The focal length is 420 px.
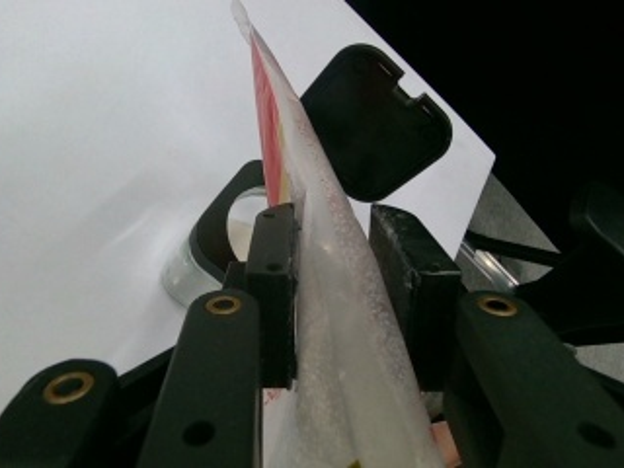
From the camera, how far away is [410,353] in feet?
0.28

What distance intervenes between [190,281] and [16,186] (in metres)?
0.12

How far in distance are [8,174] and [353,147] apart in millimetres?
203

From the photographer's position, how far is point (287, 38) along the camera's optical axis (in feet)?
1.34

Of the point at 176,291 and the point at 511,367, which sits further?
the point at 176,291

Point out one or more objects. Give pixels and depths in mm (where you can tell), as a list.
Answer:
- jar (209, 250): 206 mm
- bag (307, 155)

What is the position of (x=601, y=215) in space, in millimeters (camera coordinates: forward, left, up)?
(411, -272, 18)

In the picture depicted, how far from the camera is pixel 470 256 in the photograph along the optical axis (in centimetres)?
148.4

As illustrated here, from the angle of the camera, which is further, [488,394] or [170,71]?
[170,71]

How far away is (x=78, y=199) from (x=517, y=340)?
0.864 feet

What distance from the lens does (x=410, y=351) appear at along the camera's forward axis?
84mm

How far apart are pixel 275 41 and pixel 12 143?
0.25 meters

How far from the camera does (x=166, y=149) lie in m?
0.30

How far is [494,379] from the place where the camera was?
0.06m

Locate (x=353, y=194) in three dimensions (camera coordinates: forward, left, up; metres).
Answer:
(0.247, -0.024, 0.023)

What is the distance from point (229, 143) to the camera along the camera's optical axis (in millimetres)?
332

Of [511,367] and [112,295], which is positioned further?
[112,295]

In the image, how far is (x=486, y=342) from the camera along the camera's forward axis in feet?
0.22
